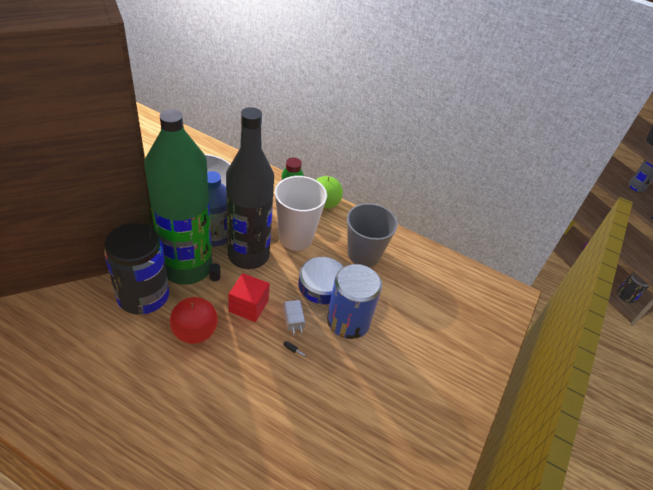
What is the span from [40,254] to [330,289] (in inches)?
18.09

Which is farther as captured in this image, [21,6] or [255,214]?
[255,214]

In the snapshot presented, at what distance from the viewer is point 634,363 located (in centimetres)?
189.7

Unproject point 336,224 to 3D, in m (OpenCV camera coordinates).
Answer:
(0.020, -0.041, 1.080)

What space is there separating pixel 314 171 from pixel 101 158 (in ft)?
2.593

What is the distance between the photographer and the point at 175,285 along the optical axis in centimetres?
93.3

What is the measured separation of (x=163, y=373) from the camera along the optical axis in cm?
82.1

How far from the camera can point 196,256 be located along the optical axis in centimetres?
89.6

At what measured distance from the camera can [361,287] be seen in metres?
0.835

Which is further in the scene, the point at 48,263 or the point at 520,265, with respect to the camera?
the point at 520,265

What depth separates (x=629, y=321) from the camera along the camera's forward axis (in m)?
2.020

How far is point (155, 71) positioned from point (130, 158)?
0.898 metres

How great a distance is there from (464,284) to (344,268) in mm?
276

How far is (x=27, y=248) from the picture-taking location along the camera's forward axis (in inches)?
32.64

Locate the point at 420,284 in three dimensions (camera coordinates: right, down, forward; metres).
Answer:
(0.172, 0.072, 0.999)

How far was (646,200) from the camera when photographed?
1913 mm

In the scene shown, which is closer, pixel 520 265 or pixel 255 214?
pixel 255 214
